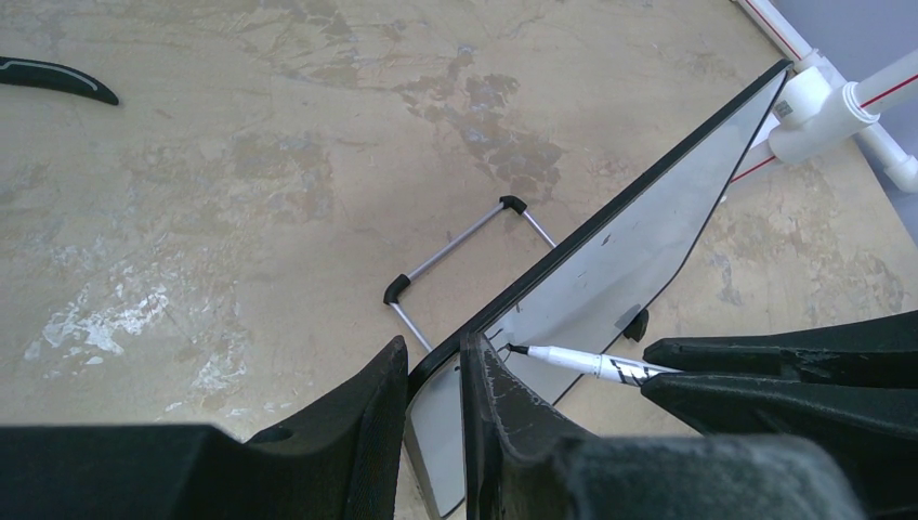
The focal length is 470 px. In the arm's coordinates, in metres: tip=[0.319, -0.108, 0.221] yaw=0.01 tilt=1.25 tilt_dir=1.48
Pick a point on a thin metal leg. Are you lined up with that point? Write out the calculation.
Thin metal leg: at (416, 330)
Where the gripper would land if lowered vertically: (440, 341)
Error right in the picture ≈ 0.033 m, after correcting for the viewing angle (in raw pixels, the point is left of the landing spot)
Error up in the picture ≈ 0.054 m
Picture right, in the arm's axes = (cos(yaw), sin(yaw)) = (cos(0.01), sin(0.01)) = (1.000, 0.010)
Picture up, in the arm's axes = (-sin(yaw), cos(yaw)) = (-0.010, 1.000)
Move = error right × picture right + error up × picture up = 0.033 × (1.000, 0.010) + 0.054 × (-0.010, 1.000) = (0.032, 0.054) m
New position = tip + move = (0.319, -0.108) + (0.032, 0.054) = (0.351, -0.054) m
Distance to move = √(0.032² + 0.054²) = 0.063 m
Lined up (within 0.02 m)? 0.063 ≥ 0.02, so no
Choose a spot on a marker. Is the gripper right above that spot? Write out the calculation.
Marker: at (623, 371)
Where the gripper would land if lowered vertically: (440, 341)
Error right in the picture ≈ 0.077 m
Error up in the picture ≈ -0.004 m
Picture right, in the arm's axes = (cos(yaw), sin(yaw)) = (cos(0.01), sin(0.01)) = (1.000, 0.010)
Picture up, in the arm's axes = (-sin(yaw), cos(yaw)) = (-0.010, 1.000)
Move = error right × picture right + error up × picture up = 0.077 × (1.000, 0.010) + (-0.004) × (-0.010, 1.000) = (0.077, -0.003) m
New position = tip + move = (0.319, -0.108) + (0.077, -0.003) = (0.396, -0.111) m
Distance to move = √(0.077² + (-0.003)²) = 0.077 m
Lined up (within 0.02 m)? 0.077 ≥ 0.02, so no
